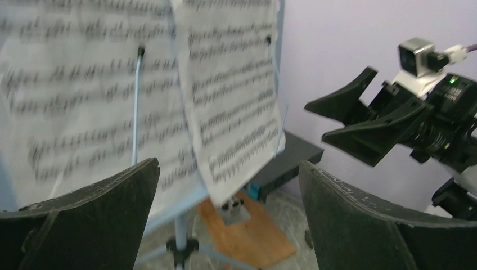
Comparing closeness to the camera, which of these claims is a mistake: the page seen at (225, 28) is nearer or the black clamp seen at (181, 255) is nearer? The black clamp is nearer
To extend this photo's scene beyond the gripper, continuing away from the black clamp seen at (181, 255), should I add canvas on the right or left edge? Right
